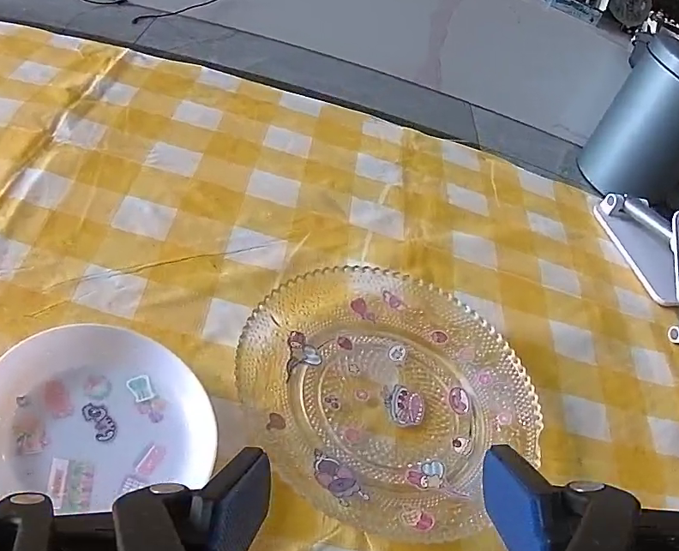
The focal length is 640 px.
Tell me how far into the scene the yellow checked tablecloth at [29, 182] sits, measured from the camera. Report lengths in centimetres. 31.1
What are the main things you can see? clear plate, white dish, stickers, checked tablecloth, grey cylinder, white stand
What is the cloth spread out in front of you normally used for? covering and protecting a table
Between the spot at pixel [387, 252] and the spot at pixel [236, 103], which is nearer the lens? spot at pixel [387, 252]
How much distance separates the camera from the spot at pixel [640, 20], in centimetres? 143.2
Is the small white dish at [92, 419] nearer than 10 centimeters to the camera or not? No.
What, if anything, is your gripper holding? nothing
